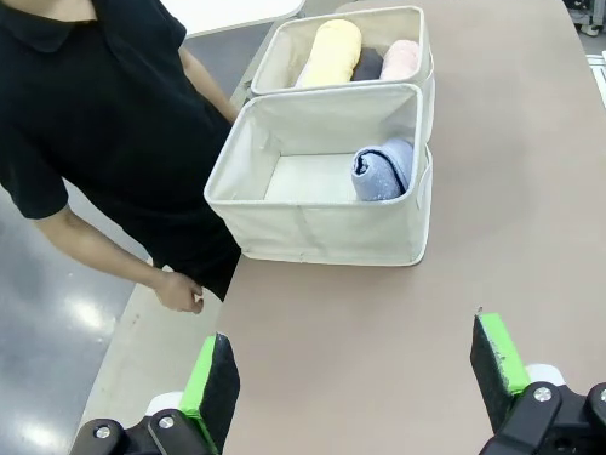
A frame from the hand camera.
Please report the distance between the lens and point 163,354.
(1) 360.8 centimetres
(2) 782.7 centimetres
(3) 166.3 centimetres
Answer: 3
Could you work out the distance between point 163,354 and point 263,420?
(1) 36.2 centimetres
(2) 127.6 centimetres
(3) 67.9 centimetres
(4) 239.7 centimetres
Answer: 2
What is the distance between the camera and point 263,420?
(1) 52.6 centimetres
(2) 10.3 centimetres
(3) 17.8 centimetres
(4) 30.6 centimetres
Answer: 1
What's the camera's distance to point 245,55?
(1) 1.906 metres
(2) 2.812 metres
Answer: 2
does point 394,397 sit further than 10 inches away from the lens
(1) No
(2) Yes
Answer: 2
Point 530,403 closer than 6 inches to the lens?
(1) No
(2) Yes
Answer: 2
